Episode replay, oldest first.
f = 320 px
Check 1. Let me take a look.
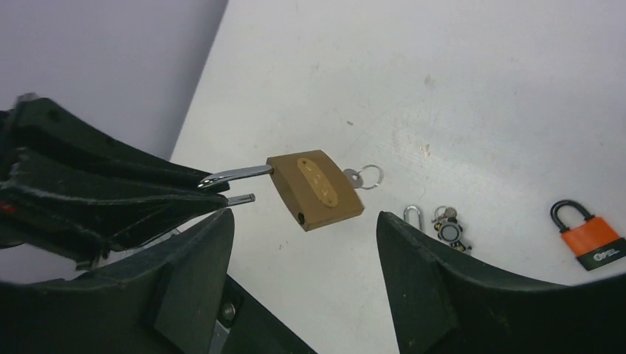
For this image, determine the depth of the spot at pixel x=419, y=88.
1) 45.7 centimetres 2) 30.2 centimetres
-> 1) 45.7 centimetres
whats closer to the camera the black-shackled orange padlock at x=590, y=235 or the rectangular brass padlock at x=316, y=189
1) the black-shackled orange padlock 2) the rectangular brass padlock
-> 2) the rectangular brass padlock
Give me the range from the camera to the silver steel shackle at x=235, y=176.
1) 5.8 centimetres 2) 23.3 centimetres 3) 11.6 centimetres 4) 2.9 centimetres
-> 2) 23.3 centimetres
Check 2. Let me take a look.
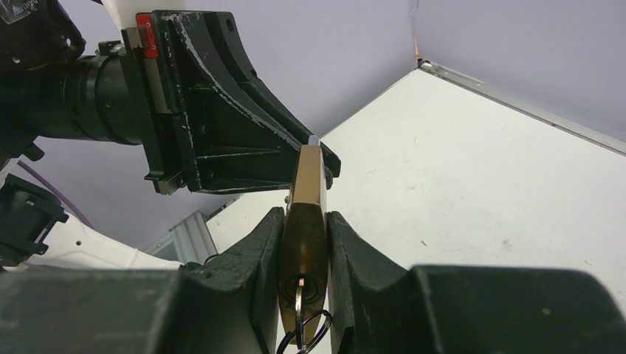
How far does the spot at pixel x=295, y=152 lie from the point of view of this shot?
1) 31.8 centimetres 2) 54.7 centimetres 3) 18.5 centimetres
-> 3) 18.5 centimetres
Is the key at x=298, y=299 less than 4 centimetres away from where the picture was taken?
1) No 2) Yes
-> 1) No
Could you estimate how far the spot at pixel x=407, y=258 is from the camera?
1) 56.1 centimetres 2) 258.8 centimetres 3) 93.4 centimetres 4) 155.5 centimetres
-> 1) 56.1 centimetres
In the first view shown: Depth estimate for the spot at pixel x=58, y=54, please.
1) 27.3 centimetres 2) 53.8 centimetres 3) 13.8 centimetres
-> 2) 53.8 centimetres
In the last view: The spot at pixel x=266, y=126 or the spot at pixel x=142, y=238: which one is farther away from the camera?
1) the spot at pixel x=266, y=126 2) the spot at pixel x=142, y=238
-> 2) the spot at pixel x=142, y=238
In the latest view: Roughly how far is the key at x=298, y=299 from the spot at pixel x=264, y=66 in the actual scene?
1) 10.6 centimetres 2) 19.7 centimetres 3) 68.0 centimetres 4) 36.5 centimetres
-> 3) 68.0 centimetres
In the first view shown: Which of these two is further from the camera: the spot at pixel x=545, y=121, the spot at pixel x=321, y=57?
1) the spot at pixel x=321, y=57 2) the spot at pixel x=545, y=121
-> 1) the spot at pixel x=321, y=57
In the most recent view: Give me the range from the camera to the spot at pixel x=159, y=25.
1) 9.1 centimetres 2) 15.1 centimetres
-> 2) 15.1 centimetres
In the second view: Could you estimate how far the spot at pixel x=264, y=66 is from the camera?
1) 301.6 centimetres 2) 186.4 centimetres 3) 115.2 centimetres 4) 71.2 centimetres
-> 4) 71.2 centimetres
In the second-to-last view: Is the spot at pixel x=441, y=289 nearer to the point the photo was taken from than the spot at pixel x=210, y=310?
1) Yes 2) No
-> 1) Yes
